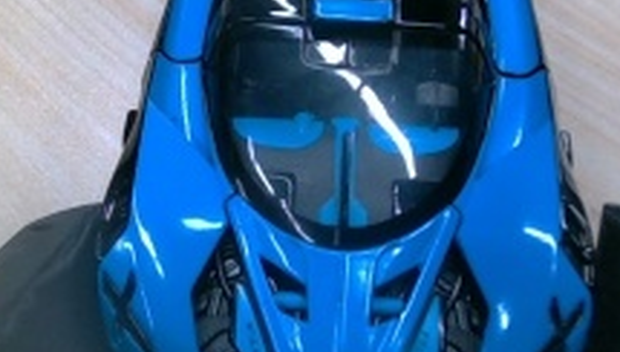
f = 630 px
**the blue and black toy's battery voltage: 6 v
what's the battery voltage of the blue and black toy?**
6 v

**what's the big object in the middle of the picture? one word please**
car

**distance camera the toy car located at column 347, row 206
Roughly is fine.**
77 millimetres.

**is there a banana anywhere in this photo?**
no, there isn't one

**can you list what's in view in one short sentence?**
there's a shiny blue and black toy car on a light wood-look surface, with dark gripper parts at the lower edges.

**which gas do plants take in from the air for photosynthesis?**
carbon dioxide

